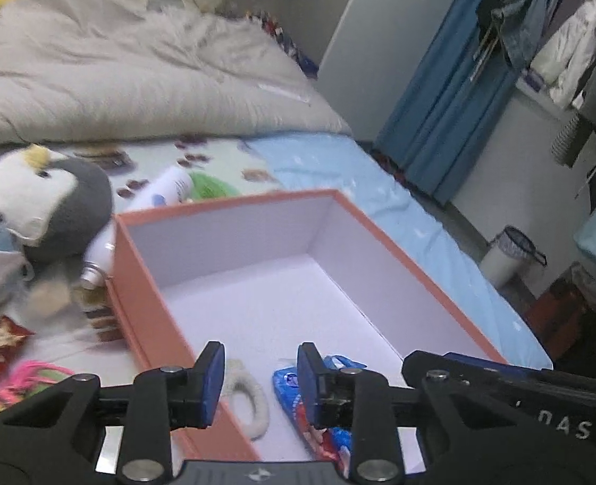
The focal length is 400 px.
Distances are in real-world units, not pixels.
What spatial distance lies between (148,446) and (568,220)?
234.3 centimetres

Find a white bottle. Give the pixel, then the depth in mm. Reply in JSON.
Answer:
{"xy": [167, 186], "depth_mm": 510}

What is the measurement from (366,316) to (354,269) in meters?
0.067

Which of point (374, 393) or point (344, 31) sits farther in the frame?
point (344, 31)

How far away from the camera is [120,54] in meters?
0.759

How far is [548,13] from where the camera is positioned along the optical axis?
1050 mm

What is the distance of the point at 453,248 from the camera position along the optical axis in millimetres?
826

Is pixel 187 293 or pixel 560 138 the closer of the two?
pixel 187 293

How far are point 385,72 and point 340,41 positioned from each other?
0.432 meters

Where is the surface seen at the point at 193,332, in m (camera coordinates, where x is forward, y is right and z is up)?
(0.417, -0.114, -0.098)

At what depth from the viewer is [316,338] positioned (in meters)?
0.482

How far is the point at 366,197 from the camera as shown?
0.825 m

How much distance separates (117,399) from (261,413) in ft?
1.002

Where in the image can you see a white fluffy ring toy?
(250, 394)

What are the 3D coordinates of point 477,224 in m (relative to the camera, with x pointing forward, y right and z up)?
(2.305, 1.118, 0.116)

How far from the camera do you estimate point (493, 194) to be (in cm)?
219.8

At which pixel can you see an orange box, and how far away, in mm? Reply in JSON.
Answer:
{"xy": [135, 266], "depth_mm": 318}

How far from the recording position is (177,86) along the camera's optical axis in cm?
67.2

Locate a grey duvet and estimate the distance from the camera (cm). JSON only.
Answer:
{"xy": [77, 69], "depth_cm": 60.8}

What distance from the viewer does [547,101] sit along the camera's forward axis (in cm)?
177.0

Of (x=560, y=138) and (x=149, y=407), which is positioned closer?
(x=149, y=407)
